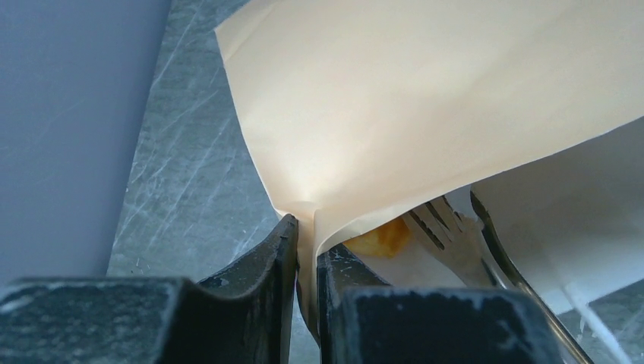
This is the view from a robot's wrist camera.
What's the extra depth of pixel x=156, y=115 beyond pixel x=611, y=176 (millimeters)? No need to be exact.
200
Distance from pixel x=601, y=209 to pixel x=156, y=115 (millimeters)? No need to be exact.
466
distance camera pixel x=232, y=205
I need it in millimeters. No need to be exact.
372
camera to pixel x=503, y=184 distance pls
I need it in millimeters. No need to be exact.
236
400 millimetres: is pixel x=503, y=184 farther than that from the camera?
no
